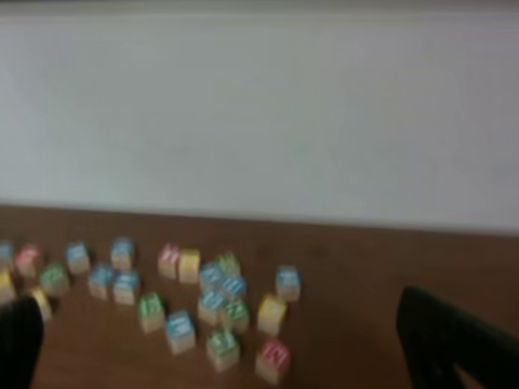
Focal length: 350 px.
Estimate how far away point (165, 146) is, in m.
0.62
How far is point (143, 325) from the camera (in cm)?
47.5
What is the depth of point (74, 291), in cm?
54.3
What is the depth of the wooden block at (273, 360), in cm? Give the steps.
Real size ~ 3.9 cm
Opposite edges: (258, 351), (287, 370)
Size in the image = sqrt((287 - 258)**2 + (370 - 351)**2) = 35 px
Depth = focal length * real size / size in the image = 350 * 3.9 / 35 = 39.0 cm
